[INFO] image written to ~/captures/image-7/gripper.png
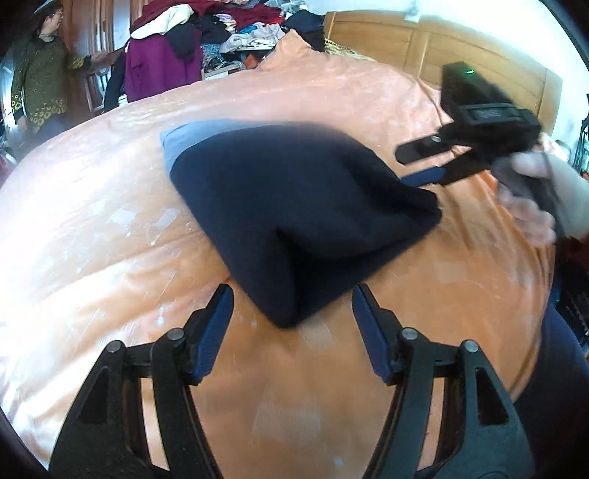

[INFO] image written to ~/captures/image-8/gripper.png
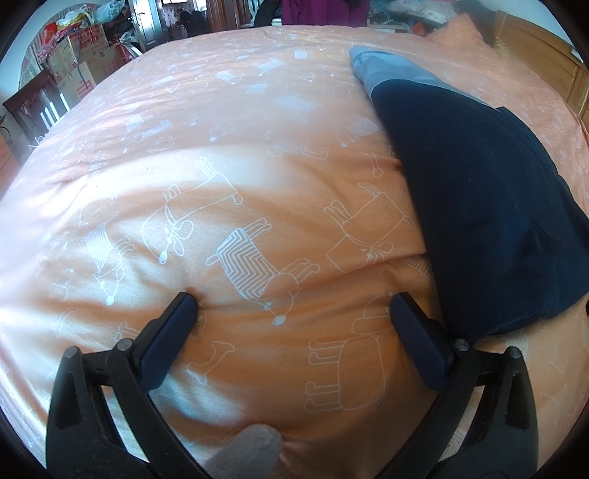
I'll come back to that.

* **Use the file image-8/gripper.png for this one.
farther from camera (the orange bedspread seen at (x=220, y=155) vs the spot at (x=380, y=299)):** The orange bedspread seen at (x=220, y=155)
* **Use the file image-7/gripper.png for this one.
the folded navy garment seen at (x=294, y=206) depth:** 0.192 m
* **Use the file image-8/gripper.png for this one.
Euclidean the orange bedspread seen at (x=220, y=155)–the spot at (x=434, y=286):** 0.143 m
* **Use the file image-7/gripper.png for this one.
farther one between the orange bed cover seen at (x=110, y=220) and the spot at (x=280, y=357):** The orange bed cover seen at (x=110, y=220)
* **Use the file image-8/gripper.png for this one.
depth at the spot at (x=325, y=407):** 0.074 m
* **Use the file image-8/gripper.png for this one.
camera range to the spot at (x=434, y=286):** 0.097 m
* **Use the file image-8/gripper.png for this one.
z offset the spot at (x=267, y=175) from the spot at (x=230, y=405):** 0.050 m
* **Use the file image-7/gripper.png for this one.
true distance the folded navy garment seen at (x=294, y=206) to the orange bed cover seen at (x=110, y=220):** 0.234 m
